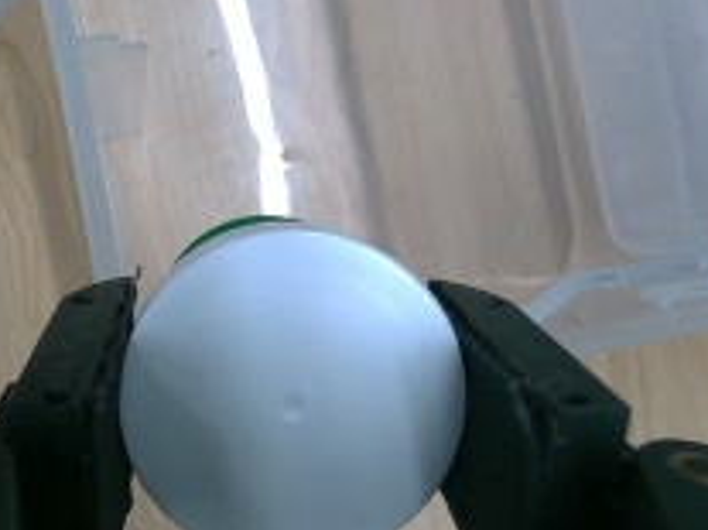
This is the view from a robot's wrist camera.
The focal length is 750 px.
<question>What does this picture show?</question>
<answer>A black gripper holds an object with a round, pale lid near a clear plastic bin on a light wooden surface.</answer>
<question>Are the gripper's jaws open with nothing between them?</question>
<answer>No, they're holding something.</answer>
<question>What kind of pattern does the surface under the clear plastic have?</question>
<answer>It has a light wood grain pattern.</answer>
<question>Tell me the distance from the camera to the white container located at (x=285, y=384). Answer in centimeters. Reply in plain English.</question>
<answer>About 8.5 centimeters.</answer>
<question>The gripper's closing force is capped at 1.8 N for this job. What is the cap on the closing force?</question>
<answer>1.8 N</answer>
